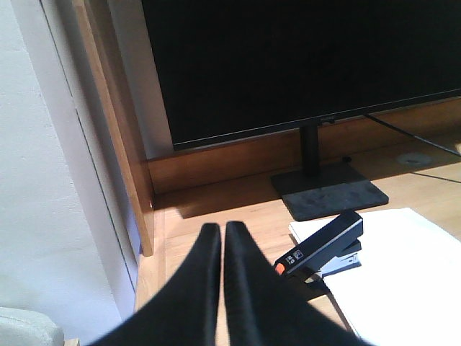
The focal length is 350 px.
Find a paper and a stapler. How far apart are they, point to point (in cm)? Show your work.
Paper: pixel (399, 299), depth ≈ 41.3 cm
Stapler: pixel (328, 251), depth ≈ 44.8 cm
Gap across the image ≈ 8.4 cm
Depth gap = 44.8 - 41.3 = 3.5 cm
Total distance = √(gap across the image² + depth gap²) = √(8.4² + 3.5²) = 9.1 cm
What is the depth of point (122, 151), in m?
0.538
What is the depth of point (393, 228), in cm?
52.7
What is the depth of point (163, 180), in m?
0.789
